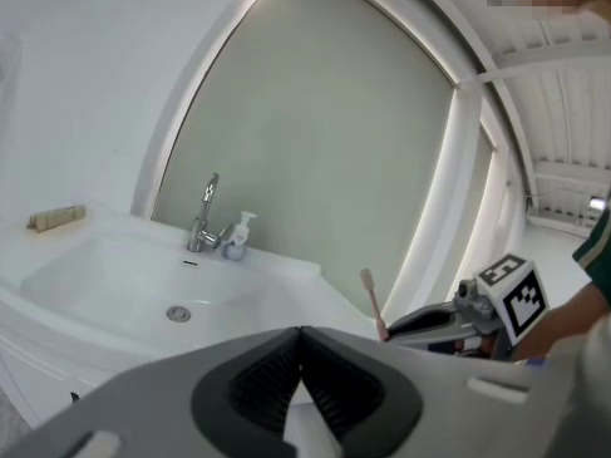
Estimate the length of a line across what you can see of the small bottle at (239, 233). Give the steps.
Physical size ≈ 16.6 cm
Opposite edges: (231, 260), (246, 212)
Size in pixels = √((246 - 231)² + (260 - 212)²) = 50 px
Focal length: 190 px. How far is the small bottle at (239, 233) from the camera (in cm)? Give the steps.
Depth = focal length × physical size / size in pixels = 190 × 16.6 / 50 = 63.1 cm
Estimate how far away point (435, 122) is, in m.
1.07
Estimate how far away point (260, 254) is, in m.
0.71
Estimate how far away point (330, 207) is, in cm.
94.3
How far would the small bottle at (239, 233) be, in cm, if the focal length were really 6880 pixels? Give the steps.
Depth = focal length × physical size / size in pixels = 6880 × 16.6 / 50 = 2284.2 cm
